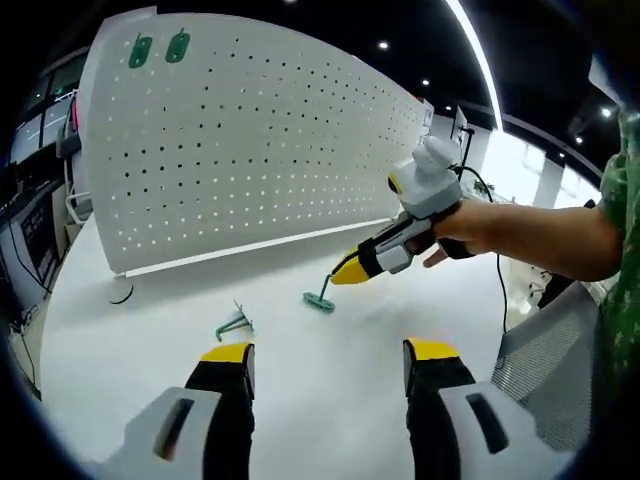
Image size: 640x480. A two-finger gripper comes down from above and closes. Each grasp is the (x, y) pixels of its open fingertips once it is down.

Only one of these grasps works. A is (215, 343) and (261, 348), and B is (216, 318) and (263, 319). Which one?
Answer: B

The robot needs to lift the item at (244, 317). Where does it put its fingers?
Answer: [[225, 337], [251, 307]]

